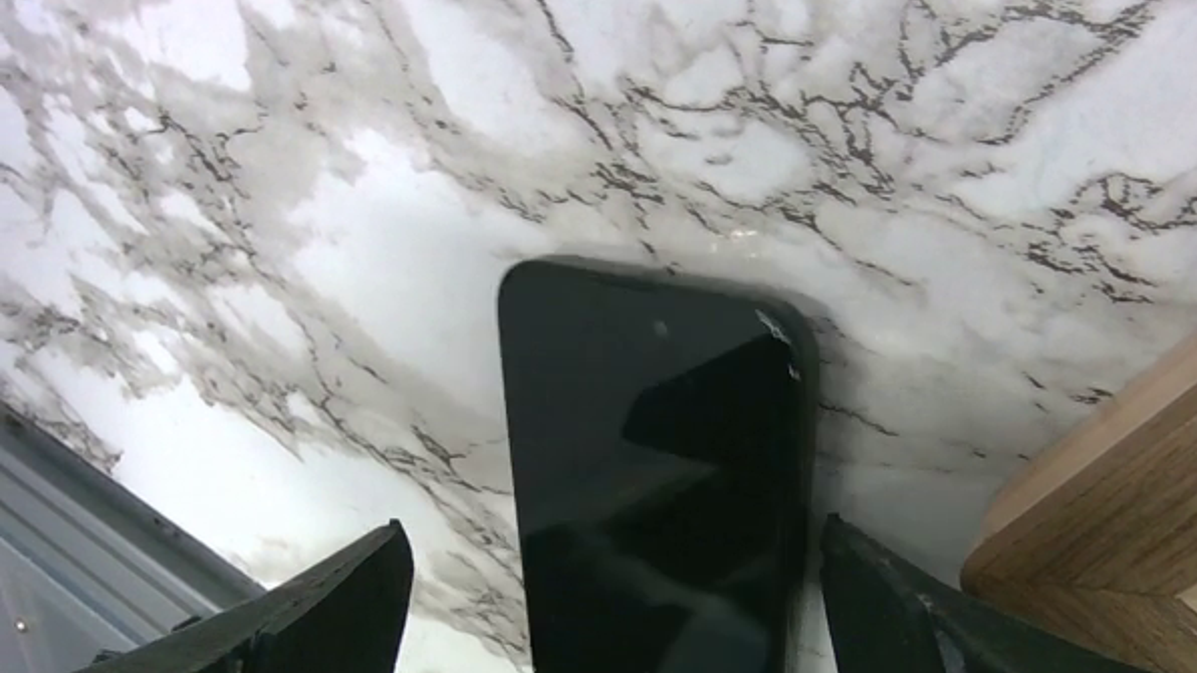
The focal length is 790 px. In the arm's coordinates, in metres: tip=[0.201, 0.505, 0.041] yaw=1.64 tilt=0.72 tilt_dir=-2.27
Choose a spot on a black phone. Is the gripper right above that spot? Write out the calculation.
Black phone: pixel (657, 392)
Going straight down, the gripper lands at: (654, 516)
Gap right in the picture ≈ 0.002 m
Gap up in the picture ≈ 0.027 m
Picture right, in the arm's axes = (cos(yaw), sin(yaw)) = (cos(1.64), sin(1.64)) = (-0.069, 0.998)
Picture up, in the arm's axes = (-sin(yaw), cos(yaw)) = (-0.998, -0.069)
Move = gap right × picture right + gap up × picture up = 0.002 × (-0.069, 0.998) + 0.027 × (-0.998, -0.069) = (-0.027, 0.000) m
New position = tip + move = (0.201, 0.505) + (-0.027, 0.000) = (0.174, 0.505) m
Distance to move = √((-0.027)² + 0.000²) = 0.027 m
Lined up (within 0.02 m)? 0.027 ≥ 0.02, so no
